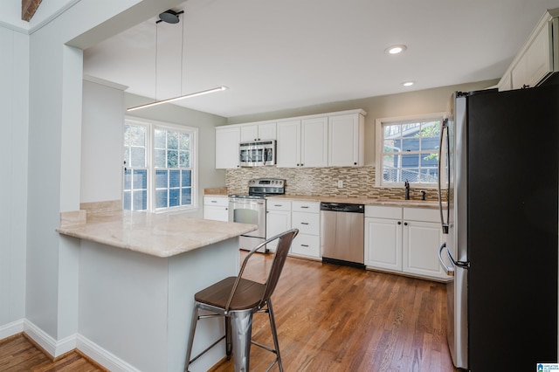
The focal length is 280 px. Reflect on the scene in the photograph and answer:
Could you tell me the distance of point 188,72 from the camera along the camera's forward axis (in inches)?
128

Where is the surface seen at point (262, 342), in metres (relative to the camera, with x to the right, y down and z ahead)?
(-0.13, 1.17, 2.09)

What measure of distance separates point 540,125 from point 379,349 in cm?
174

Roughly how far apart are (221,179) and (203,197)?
0.63 metres

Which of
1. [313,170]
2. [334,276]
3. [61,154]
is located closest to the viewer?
[61,154]

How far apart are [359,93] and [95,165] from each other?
11.2 feet

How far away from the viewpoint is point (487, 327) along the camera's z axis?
166 cm

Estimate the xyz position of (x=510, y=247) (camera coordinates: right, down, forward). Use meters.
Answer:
(1.33, 0.35, 1.61)

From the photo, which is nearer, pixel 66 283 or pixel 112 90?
pixel 66 283

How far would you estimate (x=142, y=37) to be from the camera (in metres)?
2.48

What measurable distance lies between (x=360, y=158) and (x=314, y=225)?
1196 mm

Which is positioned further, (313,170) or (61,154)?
(313,170)

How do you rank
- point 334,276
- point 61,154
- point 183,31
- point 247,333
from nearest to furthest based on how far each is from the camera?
point 247,333, point 61,154, point 183,31, point 334,276

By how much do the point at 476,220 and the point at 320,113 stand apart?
124 inches

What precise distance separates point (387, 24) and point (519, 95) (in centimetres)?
112

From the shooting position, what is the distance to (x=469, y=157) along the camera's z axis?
5.52ft

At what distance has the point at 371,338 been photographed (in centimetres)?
215

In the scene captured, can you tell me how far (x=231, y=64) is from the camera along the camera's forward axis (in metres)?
3.05

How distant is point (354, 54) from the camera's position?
2773mm

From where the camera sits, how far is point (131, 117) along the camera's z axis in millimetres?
4125

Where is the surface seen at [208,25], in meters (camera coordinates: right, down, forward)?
(-0.58, -1.30, 2.27)

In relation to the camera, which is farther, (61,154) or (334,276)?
(334,276)

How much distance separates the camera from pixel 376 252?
143 inches
